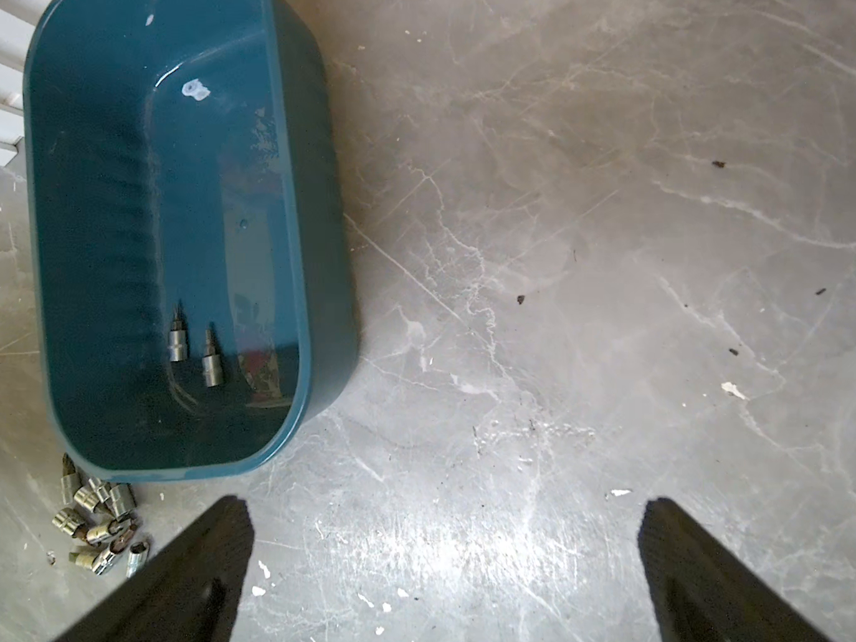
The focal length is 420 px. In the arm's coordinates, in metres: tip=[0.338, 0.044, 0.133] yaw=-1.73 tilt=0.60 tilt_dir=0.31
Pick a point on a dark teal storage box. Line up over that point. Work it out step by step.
Dark teal storage box: pixel (182, 162)
Spot straight below the gripper: (511, 399)
Error right in the picture ≈ -0.217 m
Error up in the picture ≈ 0.132 m
Picture right, in the arm's axes = (cos(yaw), sin(yaw)) = (cos(-1.73), sin(-1.73)) = (-0.159, -0.987)
Picture up, in the arm's axes = (-sin(yaw), cos(yaw)) = (0.987, -0.159)
Move = error right × picture right + error up × picture up = -0.217 × (-0.159, -0.987) + 0.132 × (0.987, -0.159) = (0.165, 0.193) m
New position = tip + move = (0.338, 0.044) + (0.165, 0.193) = (0.503, 0.237) m
Distance to move = √(0.165² + 0.193²) = 0.254 m
Lined up before moving (within 0.02 m)? 0.254 ≥ 0.02, so no
